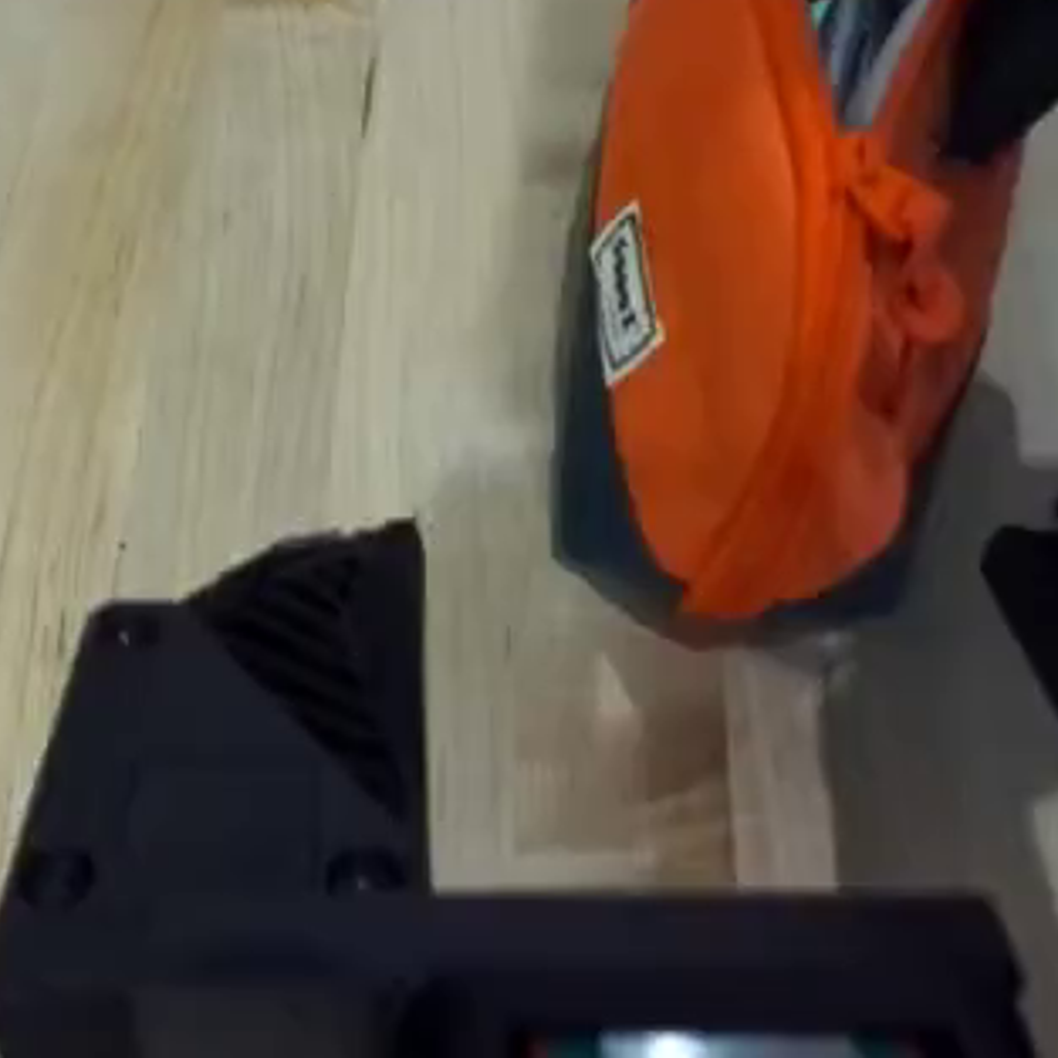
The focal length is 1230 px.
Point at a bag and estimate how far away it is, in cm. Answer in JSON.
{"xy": [782, 268], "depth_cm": 22.2}
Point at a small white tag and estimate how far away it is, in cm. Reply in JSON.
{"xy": [630, 332], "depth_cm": 26.5}
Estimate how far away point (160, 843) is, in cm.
11.5
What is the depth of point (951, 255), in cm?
24.3
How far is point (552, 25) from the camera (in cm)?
36.6
